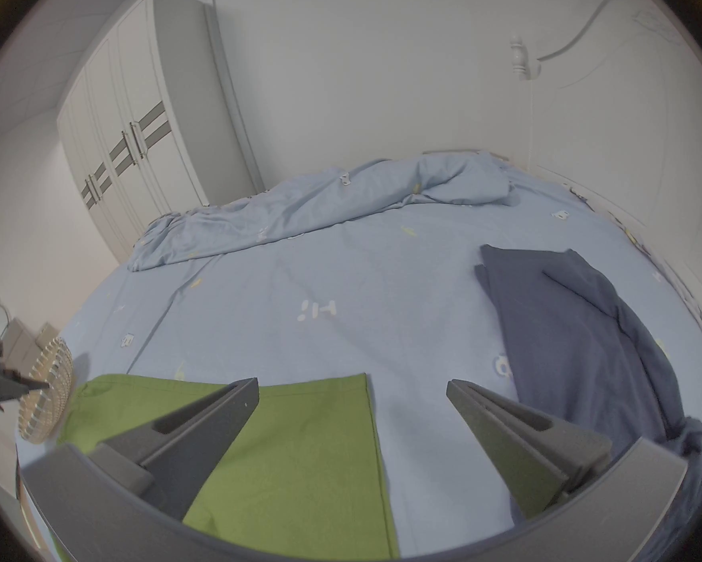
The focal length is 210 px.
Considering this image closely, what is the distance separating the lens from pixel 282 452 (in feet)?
0.425

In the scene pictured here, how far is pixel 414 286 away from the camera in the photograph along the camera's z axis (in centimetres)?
25.2

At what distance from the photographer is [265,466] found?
121 millimetres

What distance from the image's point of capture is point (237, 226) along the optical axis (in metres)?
0.480

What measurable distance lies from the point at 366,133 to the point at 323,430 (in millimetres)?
1415

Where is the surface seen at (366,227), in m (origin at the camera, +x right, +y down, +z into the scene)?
(0.032, -0.107, 0.406)

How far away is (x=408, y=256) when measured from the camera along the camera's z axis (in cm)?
30.3

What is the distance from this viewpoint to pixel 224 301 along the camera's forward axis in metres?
0.300

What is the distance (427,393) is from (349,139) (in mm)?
1393

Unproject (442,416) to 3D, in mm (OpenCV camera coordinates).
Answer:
(71, 105, 135)

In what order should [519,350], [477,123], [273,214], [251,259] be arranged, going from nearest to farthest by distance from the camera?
[519,350] → [251,259] → [273,214] → [477,123]

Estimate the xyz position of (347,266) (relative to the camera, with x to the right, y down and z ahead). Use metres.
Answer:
(-0.006, -0.021, 0.311)

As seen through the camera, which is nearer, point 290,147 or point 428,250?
point 428,250

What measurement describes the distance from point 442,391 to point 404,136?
1384 mm

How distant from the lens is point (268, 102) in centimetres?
100.9

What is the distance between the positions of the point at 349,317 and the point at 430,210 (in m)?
0.322

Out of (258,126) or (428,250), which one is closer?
(428,250)

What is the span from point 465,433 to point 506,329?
10.9 cm

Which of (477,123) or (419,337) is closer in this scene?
(419,337)

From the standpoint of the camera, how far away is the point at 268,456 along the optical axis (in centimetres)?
12.7

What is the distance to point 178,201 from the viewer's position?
0.956 meters

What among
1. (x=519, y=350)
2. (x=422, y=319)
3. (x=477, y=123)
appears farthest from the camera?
(x=477, y=123)

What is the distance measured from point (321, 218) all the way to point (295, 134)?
1.115 metres
